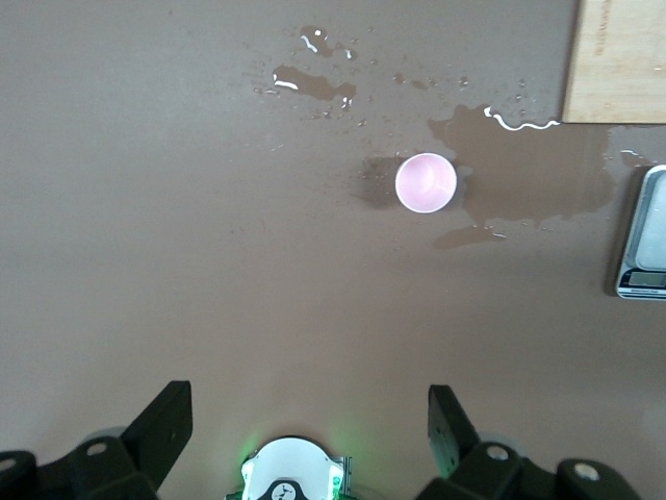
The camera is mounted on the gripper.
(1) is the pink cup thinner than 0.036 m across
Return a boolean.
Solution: False
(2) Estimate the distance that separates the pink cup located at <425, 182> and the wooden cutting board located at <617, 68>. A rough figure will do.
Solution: About 0.30 m apart.
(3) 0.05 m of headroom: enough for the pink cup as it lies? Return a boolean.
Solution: False
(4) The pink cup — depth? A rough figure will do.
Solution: Looks like 0.56 m.
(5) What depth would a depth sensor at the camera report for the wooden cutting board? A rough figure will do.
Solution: About 0.54 m from the camera.
